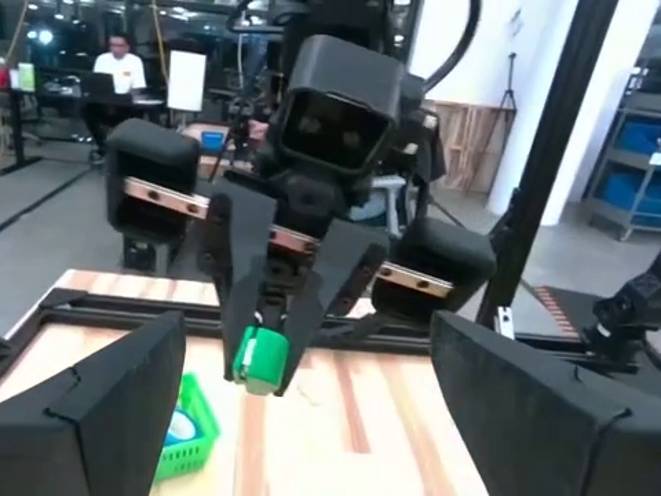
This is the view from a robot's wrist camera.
<question>Do I correct left or right to get aligned with the green basket near [186, 455]?</question>
<answer>My answer: left.</answer>
<question>To aim straight at the green basket near [186, 455], how far up or down in the tool frame should the gripper travel? Use inches.</question>
<answer>Nudge it 12.3 inches down.</answer>
<question>Determine if the end effector, advanced 7 inches along its pointing direction, would still be short of the green basket near [186, 455]. (Y/N)</question>
<answer>Y.</answer>
